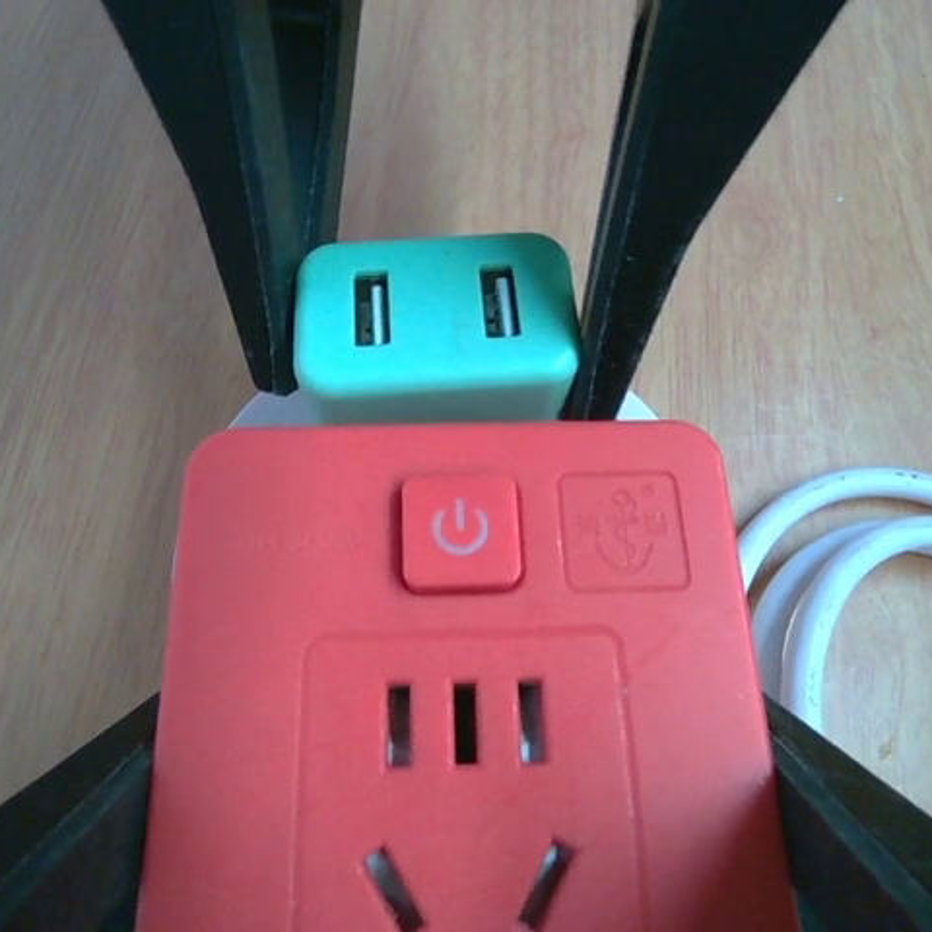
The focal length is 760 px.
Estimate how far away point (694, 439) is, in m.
0.08
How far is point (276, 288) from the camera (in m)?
0.10
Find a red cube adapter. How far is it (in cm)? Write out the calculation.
Pixel: (461, 694)
Endpoints: (166, 676), (756, 676)
Size in pixels = 756 − 166 = 590 px
Actual size ≈ 5.7 cm
Depth = focal length × actual size ÷ size in pixels = 760 × 5.7 ÷ 590 = 7.3 cm
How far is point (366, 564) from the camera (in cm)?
7.7
